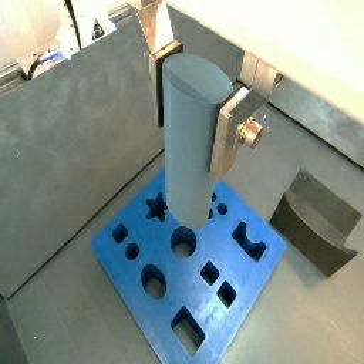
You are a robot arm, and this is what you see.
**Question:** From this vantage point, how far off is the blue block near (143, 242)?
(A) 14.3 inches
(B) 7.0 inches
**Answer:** (A)

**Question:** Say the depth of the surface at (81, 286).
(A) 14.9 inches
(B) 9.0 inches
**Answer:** (A)

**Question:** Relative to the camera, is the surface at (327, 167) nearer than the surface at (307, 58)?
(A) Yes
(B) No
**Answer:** (B)

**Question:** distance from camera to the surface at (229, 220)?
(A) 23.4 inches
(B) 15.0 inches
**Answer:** (B)

